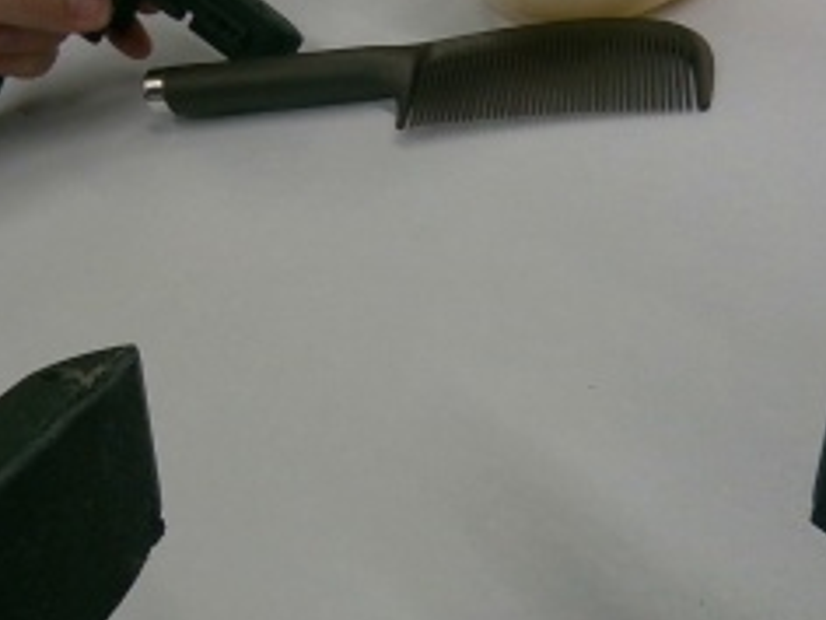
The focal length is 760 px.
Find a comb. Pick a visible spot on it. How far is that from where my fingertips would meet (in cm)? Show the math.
Where the fingertips would meet: at (492, 439), depth ≈ 11.2 cm
Comb: at (572, 68), depth ≈ 26.2 cm
Forward = object depth − fingertip depth = 26.2 − 11.2 = 15.0 cm
Right of the fingertips ≈ 3.9 cm
Down from the fingertips ≈ -12.0 cm
Straight-line distance = √(forward² + right² + down²) = √(15.0² + 3.9² + (-12.0)²) = 19.6 cm
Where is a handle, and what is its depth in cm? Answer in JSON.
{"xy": [348, 75], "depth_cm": 28.5}
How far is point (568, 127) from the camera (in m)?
0.254
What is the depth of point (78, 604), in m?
0.082
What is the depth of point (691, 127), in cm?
23.9
